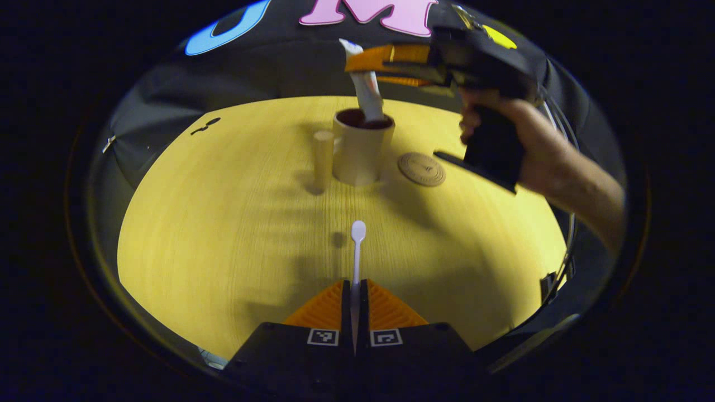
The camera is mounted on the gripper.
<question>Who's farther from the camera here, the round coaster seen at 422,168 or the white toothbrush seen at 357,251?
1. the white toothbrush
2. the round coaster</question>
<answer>2.</answer>
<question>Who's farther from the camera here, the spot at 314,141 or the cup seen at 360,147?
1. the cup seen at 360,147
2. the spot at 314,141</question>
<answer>1.</answer>
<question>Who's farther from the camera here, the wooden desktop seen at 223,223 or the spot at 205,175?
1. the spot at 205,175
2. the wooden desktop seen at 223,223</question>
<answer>1.</answer>
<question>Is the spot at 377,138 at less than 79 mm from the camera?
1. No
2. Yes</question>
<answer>1.</answer>
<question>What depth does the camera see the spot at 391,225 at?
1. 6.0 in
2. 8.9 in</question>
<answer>2.</answer>
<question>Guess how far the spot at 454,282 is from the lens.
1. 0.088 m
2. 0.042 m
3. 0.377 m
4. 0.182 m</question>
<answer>4.</answer>
